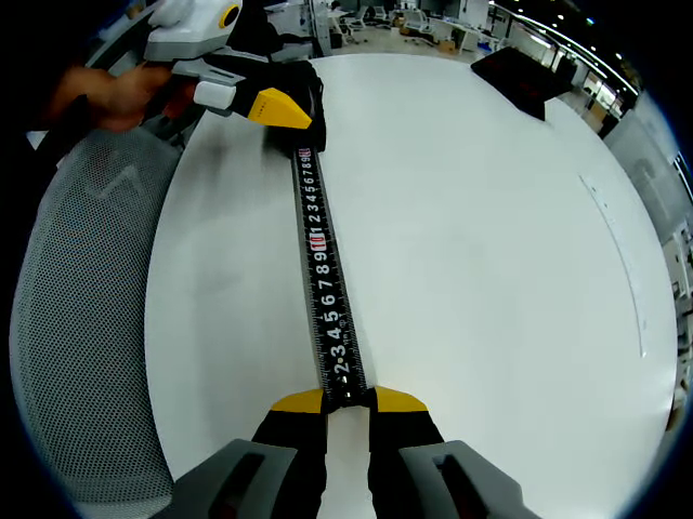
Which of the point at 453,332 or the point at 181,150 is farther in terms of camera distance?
the point at 181,150

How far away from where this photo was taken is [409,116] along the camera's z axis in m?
0.21

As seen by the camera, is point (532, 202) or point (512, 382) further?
point (532, 202)

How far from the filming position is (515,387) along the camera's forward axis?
0.12 metres

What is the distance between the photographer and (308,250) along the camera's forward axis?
5.31 inches

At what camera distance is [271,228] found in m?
0.17

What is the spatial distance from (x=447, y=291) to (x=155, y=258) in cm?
26.2

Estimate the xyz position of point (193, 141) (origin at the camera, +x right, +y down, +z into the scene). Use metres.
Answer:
(-0.235, -0.202, 0.242)

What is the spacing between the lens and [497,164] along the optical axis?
0.18m

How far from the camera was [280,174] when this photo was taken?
18.8cm

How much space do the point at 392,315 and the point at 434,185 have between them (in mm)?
115

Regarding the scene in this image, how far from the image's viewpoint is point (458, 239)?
0.16m

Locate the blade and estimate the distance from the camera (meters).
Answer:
(322,261), 0.133 meters

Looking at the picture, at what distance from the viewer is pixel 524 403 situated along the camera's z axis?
4.39 inches

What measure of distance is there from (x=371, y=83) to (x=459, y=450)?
1.268 ft

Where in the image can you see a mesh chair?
(88,304)

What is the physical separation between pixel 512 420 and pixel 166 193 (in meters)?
0.44

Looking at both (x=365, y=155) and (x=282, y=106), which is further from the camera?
(x=365, y=155)

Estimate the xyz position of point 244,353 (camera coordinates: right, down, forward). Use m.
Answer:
(-0.070, 0.052, 0.136)
